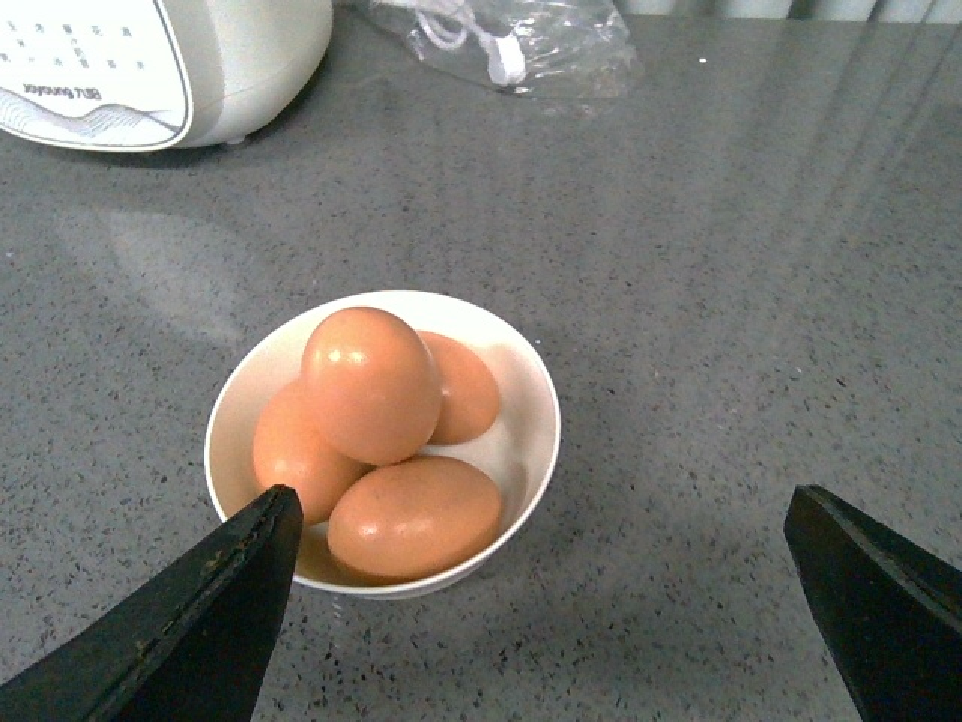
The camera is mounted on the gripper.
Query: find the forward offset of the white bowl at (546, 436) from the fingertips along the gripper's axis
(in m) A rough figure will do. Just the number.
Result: 0.09
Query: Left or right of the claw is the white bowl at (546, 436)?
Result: right
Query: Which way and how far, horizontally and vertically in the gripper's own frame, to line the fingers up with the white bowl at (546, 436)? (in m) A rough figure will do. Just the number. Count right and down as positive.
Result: 0.01, 0.05
